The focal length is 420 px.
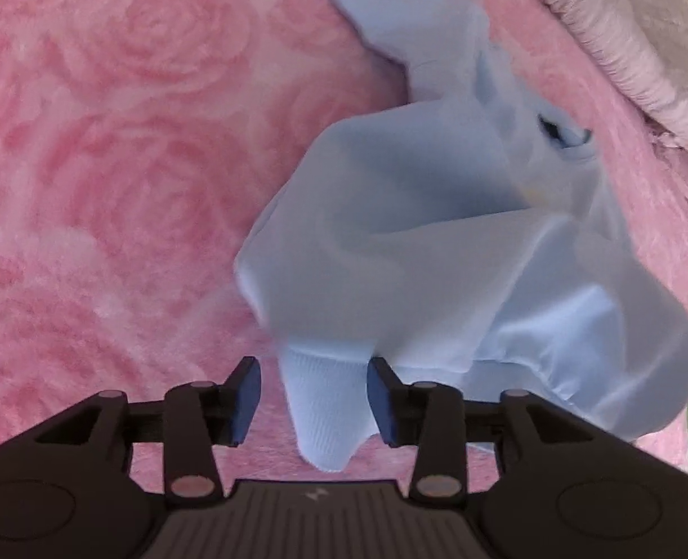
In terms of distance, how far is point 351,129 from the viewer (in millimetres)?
200

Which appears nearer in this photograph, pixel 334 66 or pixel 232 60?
pixel 232 60

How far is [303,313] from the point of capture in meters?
0.174

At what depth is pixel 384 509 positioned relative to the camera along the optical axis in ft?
0.191

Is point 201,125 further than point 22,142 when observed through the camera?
Yes

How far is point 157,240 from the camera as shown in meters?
0.175

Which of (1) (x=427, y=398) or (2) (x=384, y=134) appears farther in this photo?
(2) (x=384, y=134)

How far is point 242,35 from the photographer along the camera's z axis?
0.733 ft

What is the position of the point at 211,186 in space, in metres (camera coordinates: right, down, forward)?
(-0.064, -0.046, 0.195)

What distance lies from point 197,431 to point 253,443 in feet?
0.359

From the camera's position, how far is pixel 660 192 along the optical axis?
70.4cm

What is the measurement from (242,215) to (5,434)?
0.152m

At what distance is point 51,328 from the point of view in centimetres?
14.1

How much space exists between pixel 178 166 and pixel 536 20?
0.577 metres

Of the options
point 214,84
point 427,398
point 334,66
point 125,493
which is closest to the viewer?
point 125,493

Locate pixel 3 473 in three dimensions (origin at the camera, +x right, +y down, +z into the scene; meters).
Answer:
(-0.059, 0.035, 0.050)

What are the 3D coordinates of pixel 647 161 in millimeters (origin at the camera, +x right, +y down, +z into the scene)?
(632, -235, 677)

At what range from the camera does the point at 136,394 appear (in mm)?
157

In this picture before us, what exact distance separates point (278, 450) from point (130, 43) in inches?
8.91

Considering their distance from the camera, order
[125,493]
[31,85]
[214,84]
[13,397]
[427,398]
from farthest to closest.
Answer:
[214,84], [31,85], [13,397], [427,398], [125,493]

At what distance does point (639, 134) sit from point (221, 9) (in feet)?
2.775

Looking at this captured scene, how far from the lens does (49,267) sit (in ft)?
0.476

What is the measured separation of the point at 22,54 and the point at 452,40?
0.896ft
